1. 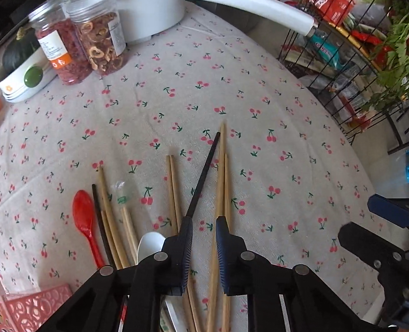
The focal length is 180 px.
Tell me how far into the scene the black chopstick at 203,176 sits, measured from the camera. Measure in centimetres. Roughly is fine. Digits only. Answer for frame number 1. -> 17
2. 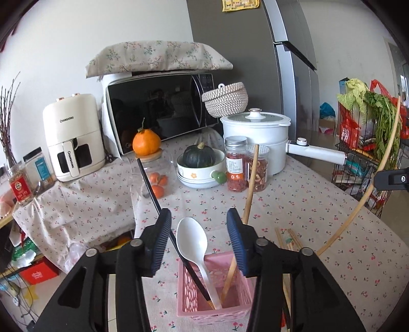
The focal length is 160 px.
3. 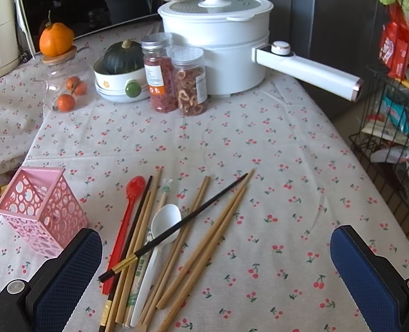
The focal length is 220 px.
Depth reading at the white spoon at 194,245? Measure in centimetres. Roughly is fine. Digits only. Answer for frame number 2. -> 16
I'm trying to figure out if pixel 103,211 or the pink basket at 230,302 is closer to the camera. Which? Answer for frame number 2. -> pink basket at 230,302
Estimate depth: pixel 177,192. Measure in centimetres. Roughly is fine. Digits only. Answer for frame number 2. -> 47
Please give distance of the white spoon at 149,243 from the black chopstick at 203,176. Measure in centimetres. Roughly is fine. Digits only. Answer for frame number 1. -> 8
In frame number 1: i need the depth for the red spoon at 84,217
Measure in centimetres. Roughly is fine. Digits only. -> 14
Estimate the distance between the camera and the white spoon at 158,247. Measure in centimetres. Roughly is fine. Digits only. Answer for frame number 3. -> 31
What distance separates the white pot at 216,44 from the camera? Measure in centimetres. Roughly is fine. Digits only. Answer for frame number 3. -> 45
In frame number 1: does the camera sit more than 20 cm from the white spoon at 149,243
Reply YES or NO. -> NO
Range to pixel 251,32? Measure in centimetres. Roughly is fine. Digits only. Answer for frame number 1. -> 80
